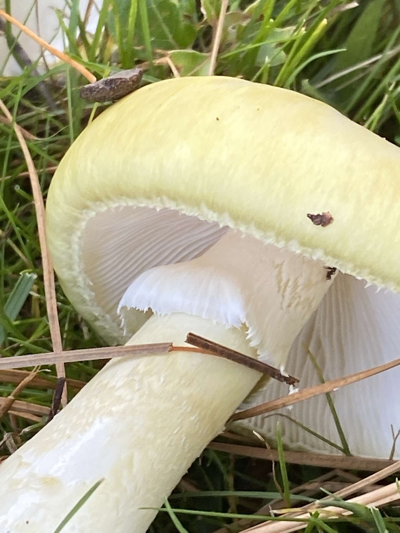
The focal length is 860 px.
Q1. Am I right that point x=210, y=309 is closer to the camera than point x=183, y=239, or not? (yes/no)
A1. yes

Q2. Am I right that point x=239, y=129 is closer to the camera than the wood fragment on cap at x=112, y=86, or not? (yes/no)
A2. yes

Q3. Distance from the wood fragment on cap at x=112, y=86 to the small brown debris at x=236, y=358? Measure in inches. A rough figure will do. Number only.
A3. 2

